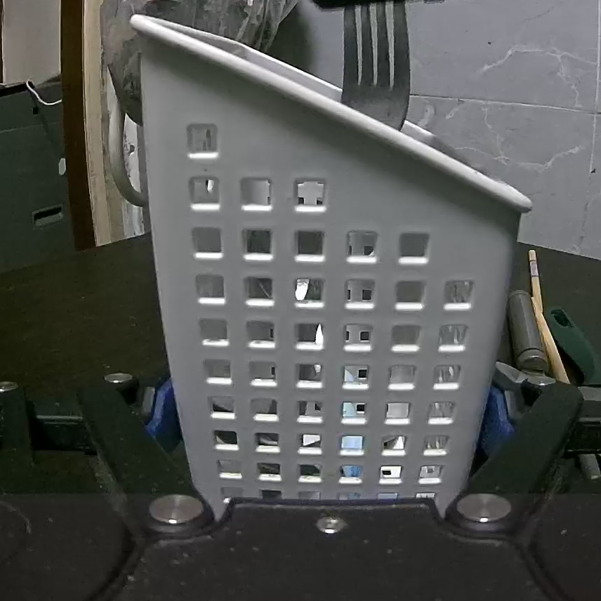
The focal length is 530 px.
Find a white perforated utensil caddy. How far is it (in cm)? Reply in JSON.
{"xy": [334, 265], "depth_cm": 10.2}
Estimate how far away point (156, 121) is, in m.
0.095
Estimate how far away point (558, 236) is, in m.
0.505
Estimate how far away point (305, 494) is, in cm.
12.1
